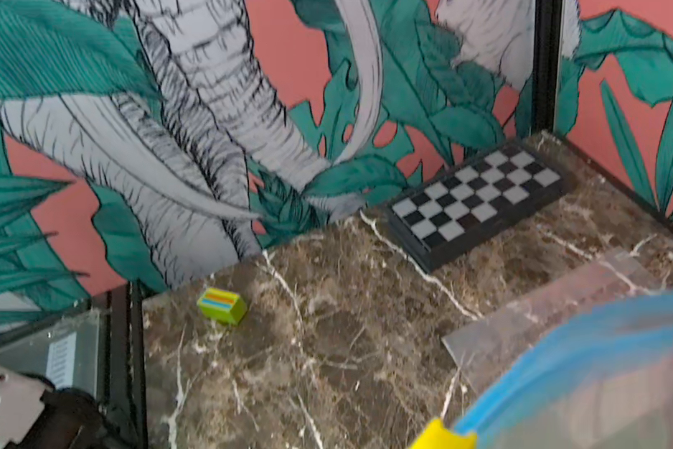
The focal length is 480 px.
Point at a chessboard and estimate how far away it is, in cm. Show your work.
Pixel: (448, 213)
Edge pixels: (399, 243), (544, 159)
Span in the image = sqrt((544 - 399)^2 + (243 - 159)^2) = 168 px
Real span ≈ 25.1 cm
Distance = focal length * real span / span in the image = 480 * 25.1 / 168 = 71.7 cm
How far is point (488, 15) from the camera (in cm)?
71.5
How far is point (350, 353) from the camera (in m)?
0.60
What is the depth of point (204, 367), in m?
0.62
